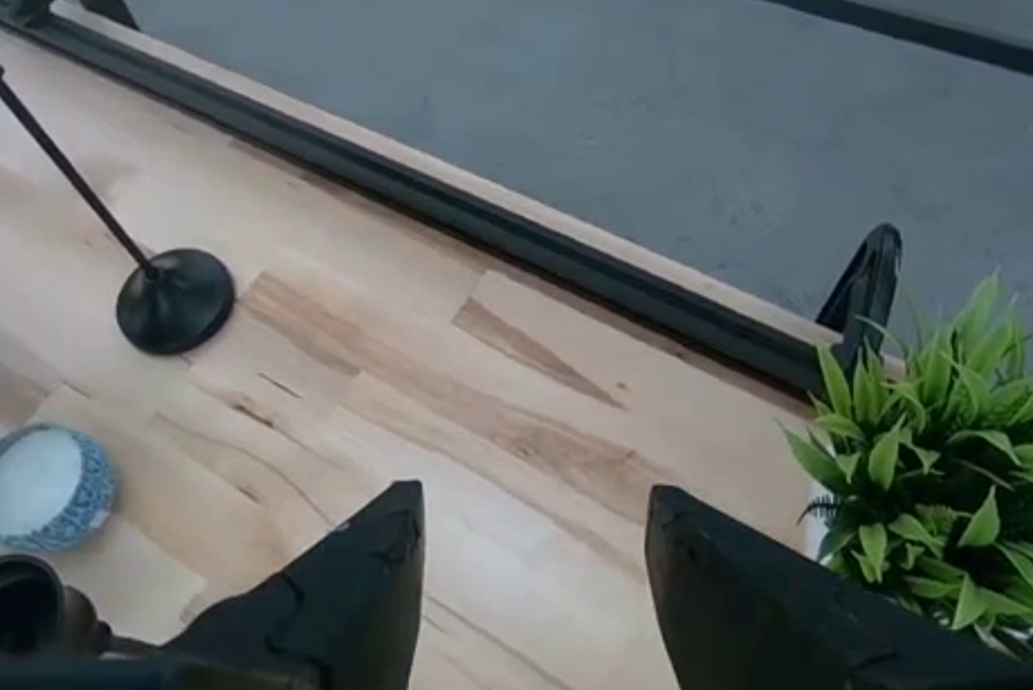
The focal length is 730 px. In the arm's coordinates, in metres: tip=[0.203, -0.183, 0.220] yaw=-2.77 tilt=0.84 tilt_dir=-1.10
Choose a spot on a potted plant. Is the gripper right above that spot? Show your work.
Potted plant: at (1007, 477)
Going straight down, the gripper lands at: (554, 677)
Error right in the picture ≈ 0.131 m
Error up in the picture ≈ 0.038 m
Picture right, in the arm's axes = (cos(yaw), sin(yaw)) = (cos(-2.77), sin(-2.77)) = (-0.932, -0.363)
Picture up, in the arm's axes = (-sin(yaw), cos(yaw)) = (0.363, -0.932)
Move = error right * picture right + error up * picture up = 0.131 * (-0.932, -0.363) + 0.038 * (0.363, -0.932) = (-0.108, -0.083) m
Goal = tip + move = (0.203, -0.183) + (-0.108, -0.083) = (0.095, -0.266) m
Length of the move = sqrt((-0.108)^2 + (-0.083)^2) = 0.136 m
Lined up (within 0.02 m)? 0.136 >= 0.02, so no
